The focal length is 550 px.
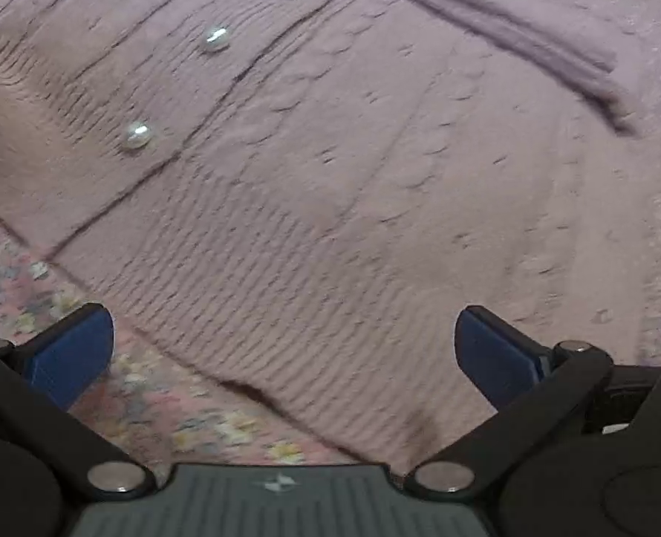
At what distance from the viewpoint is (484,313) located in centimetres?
13.1

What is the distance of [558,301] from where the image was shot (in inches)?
8.72

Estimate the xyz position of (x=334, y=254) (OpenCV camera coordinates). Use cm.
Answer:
(0.1, -0.5, 20.1)

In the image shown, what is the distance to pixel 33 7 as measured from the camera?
22.6cm

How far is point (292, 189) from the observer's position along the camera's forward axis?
212 mm

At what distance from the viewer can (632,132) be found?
32.4 cm

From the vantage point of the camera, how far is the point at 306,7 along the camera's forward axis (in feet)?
0.937

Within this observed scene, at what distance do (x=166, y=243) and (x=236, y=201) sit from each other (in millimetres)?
33

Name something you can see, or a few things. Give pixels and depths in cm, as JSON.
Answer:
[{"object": "cardigan", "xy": [358, 131], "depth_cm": 24.2}]

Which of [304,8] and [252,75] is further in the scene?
[304,8]

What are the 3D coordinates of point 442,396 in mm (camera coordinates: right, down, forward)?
(37, 43, 181)

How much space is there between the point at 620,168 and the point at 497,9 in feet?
0.437

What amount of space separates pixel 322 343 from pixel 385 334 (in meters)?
0.023

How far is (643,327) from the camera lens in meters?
0.230

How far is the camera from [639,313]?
233 millimetres

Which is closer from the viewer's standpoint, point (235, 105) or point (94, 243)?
point (94, 243)

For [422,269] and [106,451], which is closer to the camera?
[106,451]

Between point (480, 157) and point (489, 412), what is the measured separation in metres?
0.128
